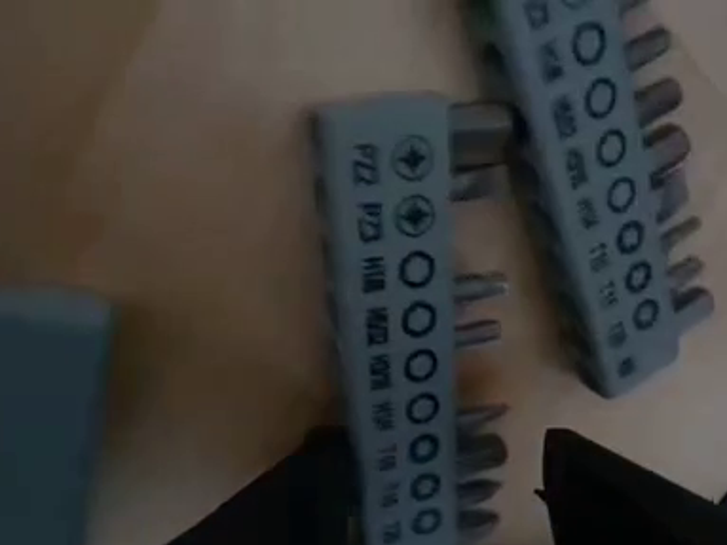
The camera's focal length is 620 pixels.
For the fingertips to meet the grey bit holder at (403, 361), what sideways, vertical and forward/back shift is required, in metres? left by 0.01; up by 0.02; back by 0.01
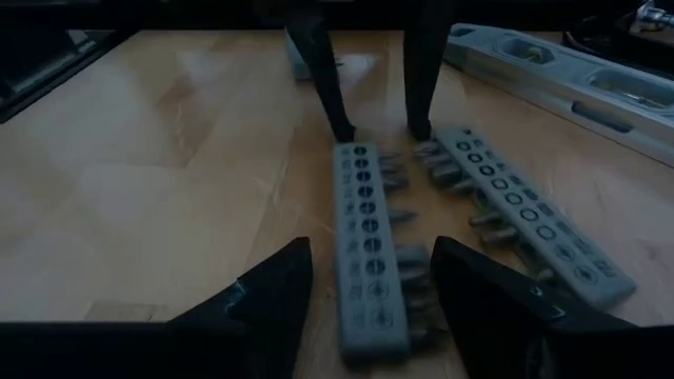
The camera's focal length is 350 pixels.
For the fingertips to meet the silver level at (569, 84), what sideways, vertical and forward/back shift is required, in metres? right by 0.10; up by 0.05; forward by 0.07
